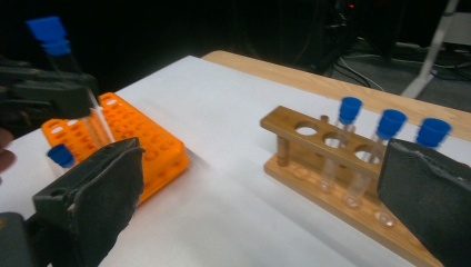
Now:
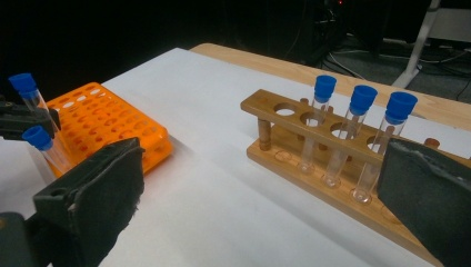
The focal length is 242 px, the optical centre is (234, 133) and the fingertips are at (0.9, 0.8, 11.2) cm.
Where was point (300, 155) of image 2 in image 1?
[320, 173]
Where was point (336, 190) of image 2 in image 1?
[357, 211]
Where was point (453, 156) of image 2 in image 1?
out of view
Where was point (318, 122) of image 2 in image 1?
[340, 143]
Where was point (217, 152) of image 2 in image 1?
[233, 167]
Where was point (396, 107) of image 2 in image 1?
[428, 134]
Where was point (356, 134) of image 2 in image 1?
[381, 157]
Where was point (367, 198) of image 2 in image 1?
[390, 221]
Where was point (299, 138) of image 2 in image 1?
[317, 154]
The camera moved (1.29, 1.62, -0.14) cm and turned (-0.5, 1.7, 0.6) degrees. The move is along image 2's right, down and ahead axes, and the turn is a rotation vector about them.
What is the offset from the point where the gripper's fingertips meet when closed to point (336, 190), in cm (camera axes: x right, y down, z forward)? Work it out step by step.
Match in image 1: (357, 211)
Lens distortion: small
With the camera's turn undone = (357, 211) rotated by (0.5, -1.7, -0.6) degrees = (349, 206)
Parallax in y = 206 - 190 = 16 px
Pixels from centre = 206 - 133 = 73 px
Depth = (focal length · move down - pixels from centre · move ahead) / parallax = (242 · 1.62 - 73 · (-0.14)) / 16 = (392.04 - (-10.22)) / 16 = 402.26 / 16 = 25.1 cm
Right of the camera = (x - centre x) · depth / focal length = (336 - 234) · 25.1 / 242 = 10.6 cm
Down from the camera = (y - centre y) · depth / focal length = (190 - 133) · 25.1 / 242 = 5.9 cm
From the fingertips = (right, down, depth) - fingertips = (10.6, 5.9, 25.1) - (0.9, 0.8, 11.2) = (9.7, 5.1, 13.9) cm
Is that point where the fingertips would close? no
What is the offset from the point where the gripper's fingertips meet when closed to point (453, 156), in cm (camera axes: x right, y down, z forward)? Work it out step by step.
Match in image 1: out of view, so can't triangulate
Depth by eye ≈ 17.4 cm
Right of the camera ≈ 15.9 cm
Down from the camera ≈ 1.6 cm
From the fingertips = (right, down, depth) - fingertips = (15.9, 1.6, 17.4) - (0.9, 0.8, 11.2) = (15.0, 0.8, 6.2) cm
Is that point where the fingertips would close? no
